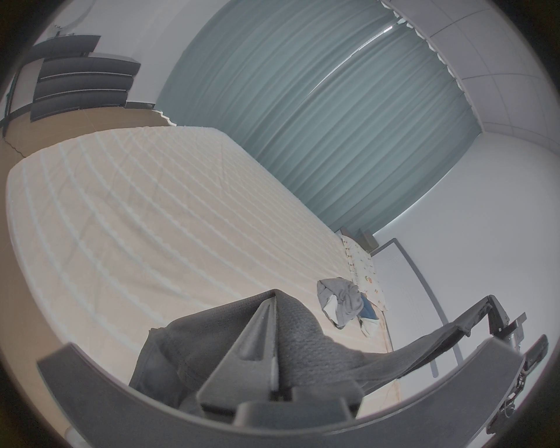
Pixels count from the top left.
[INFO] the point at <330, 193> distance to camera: 1606 mm.
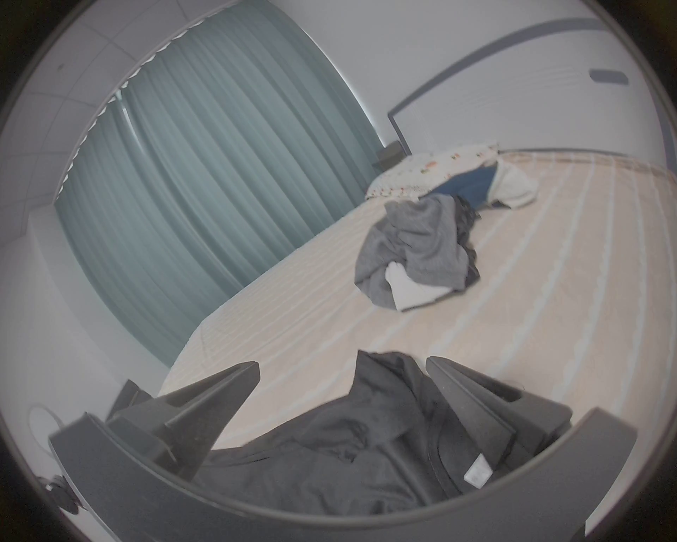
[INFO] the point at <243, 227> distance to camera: 1335 mm.
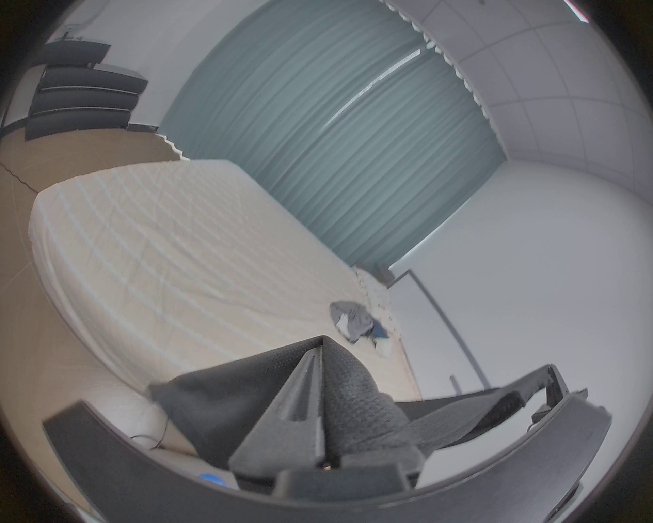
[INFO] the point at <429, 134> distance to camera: 1448 mm.
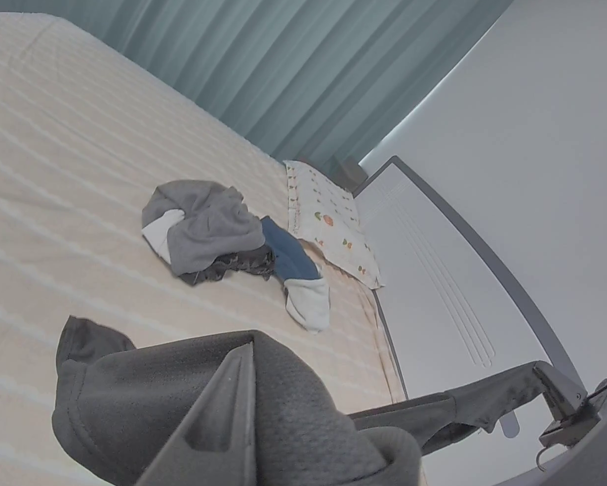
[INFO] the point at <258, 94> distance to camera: 1374 mm.
